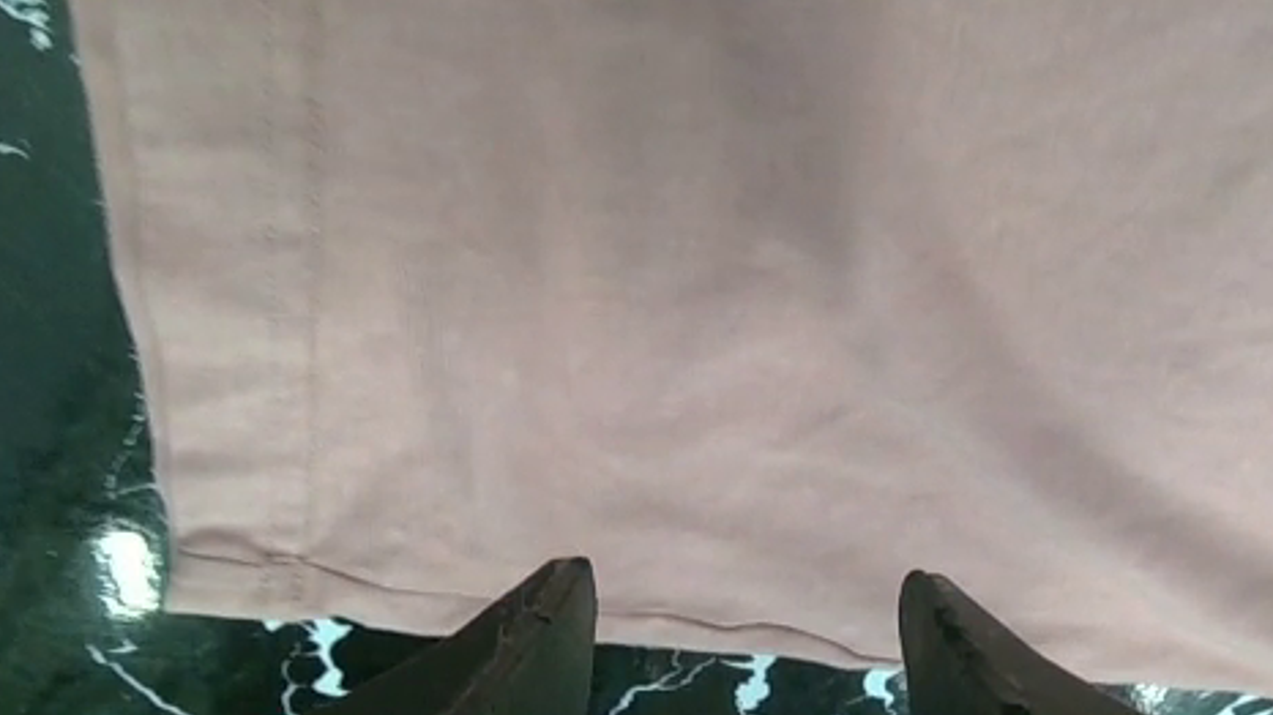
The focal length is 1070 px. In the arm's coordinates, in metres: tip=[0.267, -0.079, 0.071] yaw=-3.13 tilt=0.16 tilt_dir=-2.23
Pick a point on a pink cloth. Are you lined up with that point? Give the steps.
Pink cloth: at (1099, 225)
Where the gripper would land: (719, 348)
Gap right in the picture ≈ 0.065 m
Gap up in the picture ≈ 0.021 m
Picture right, in the arm's axes = (cos(yaw), sin(yaw)) = (cos(-3.13), sin(-3.13)) = (-1.000, -0.012)
Picture up, in the arm's axes = (-sin(yaw), cos(yaw)) = (0.012, -1.000)
Move = gap right × picture right + gap up × picture up = 0.065 × (-1.000, -0.012) + 0.021 × (0.012, -1.000) = (-0.065, -0.022) m
Target = tip + move = (0.267, -0.079) + (-0.065, -0.022) = (0.202, -0.101) m
Distance to move = √((-0.065)² + (-0.022)²) = 0.069 m
Lined up (within 0.02 m)? 0.069 ≥ 0.02, so no
